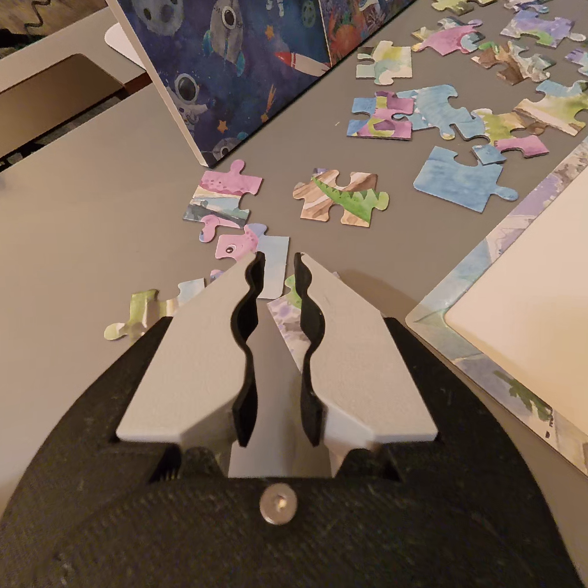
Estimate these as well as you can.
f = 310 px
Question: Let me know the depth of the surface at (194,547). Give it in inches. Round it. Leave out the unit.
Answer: 2

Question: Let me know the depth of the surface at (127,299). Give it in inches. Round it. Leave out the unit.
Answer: 8

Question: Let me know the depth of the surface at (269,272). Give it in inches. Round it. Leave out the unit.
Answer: 8

